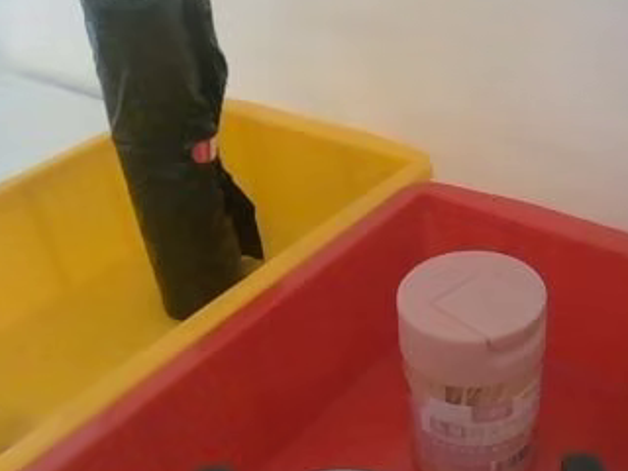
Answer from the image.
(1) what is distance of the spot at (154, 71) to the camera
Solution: 320mm or so.
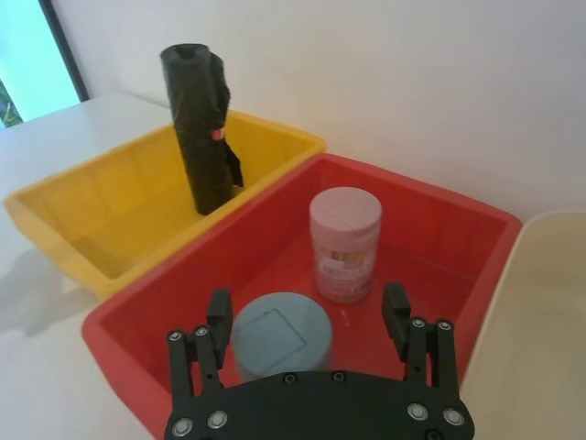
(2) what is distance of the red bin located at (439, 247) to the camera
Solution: 294mm or so.
